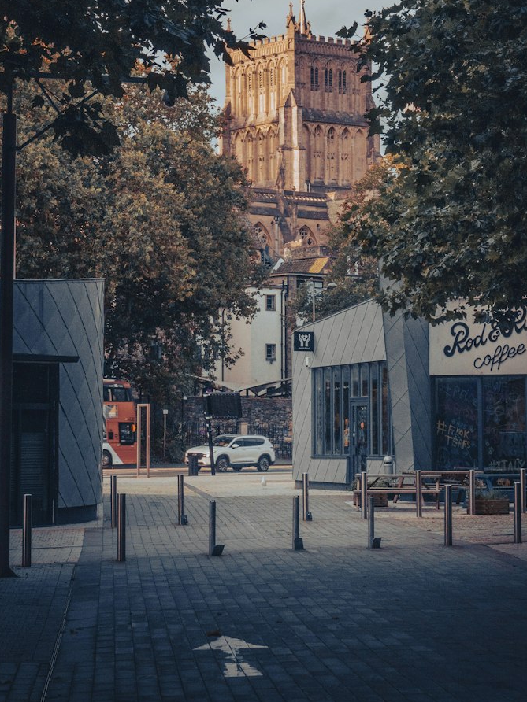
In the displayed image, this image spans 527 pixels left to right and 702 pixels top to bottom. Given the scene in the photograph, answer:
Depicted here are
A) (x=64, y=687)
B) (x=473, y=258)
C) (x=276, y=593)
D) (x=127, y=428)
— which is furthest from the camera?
(x=127, y=428)

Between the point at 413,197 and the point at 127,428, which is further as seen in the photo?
the point at 127,428

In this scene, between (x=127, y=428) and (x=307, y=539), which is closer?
(x=307, y=539)

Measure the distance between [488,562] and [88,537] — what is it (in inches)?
273

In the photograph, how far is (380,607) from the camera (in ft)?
41.4

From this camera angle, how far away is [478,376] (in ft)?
96.3

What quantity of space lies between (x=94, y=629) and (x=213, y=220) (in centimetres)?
3885

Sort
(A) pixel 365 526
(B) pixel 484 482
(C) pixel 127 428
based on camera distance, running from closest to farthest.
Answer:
(A) pixel 365 526 < (B) pixel 484 482 < (C) pixel 127 428

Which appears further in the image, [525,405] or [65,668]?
[525,405]

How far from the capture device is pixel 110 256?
40.8 metres

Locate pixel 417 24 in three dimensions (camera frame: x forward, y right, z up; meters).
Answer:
(13.45, 1.63, 3.45)

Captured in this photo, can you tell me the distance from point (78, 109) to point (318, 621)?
5.09 m

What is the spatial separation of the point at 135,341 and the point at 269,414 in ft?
98.3

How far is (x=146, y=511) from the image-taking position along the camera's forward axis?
26176 millimetres

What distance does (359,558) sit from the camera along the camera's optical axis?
17.0 m

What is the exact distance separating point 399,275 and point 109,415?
147 ft

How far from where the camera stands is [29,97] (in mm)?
35916

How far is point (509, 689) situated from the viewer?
8.88 meters

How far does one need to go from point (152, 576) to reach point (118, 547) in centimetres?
187

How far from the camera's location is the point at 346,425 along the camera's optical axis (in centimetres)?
3436

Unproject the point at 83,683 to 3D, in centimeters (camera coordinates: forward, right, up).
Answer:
(909, -125, -231)

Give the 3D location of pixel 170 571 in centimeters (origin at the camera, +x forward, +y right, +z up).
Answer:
(1558, -111, -264)

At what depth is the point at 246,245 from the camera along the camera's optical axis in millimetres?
50681
